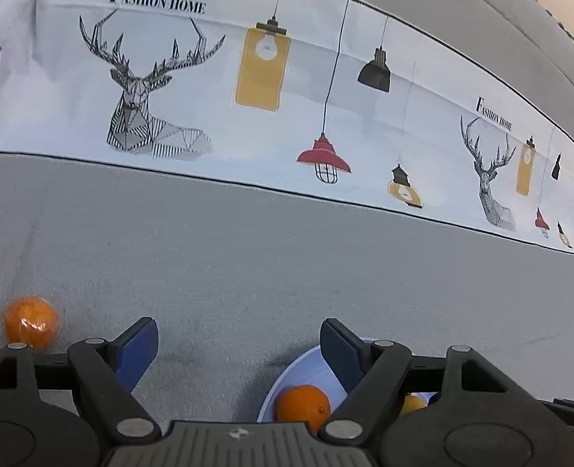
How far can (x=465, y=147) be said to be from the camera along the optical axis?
583 millimetres

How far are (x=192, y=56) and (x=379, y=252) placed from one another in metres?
0.336

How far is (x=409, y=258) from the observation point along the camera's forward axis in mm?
421

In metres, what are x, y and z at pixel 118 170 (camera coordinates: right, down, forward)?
(-0.175, -0.067, 0.338)

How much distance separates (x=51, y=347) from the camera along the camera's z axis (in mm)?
200

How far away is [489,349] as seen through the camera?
0.371 meters

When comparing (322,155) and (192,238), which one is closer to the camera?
(192,238)

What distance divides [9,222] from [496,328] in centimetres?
56.5

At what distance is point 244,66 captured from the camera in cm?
42.9

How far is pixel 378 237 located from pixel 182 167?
0.244 m

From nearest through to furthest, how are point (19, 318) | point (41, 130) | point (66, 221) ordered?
point (19, 318)
point (66, 221)
point (41, 130)

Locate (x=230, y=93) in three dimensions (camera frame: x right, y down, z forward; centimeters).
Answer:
(-6.9, -18.1, 42.9)

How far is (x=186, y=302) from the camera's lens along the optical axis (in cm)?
27.4

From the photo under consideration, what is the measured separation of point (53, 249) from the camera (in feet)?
0.821

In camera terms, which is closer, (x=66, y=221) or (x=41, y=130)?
(x=66, y=221)

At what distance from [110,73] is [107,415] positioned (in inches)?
17.34

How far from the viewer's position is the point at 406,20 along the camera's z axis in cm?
46.1

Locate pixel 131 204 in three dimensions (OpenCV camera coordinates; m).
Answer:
(-0.148, -0.029, 0.317)

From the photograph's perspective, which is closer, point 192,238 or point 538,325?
point 192,238

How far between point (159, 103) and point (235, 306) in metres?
0.273

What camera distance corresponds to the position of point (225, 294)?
0.295 metres

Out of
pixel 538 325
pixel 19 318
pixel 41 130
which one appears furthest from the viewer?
pixel 538 325

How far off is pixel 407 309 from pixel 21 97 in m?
0.521
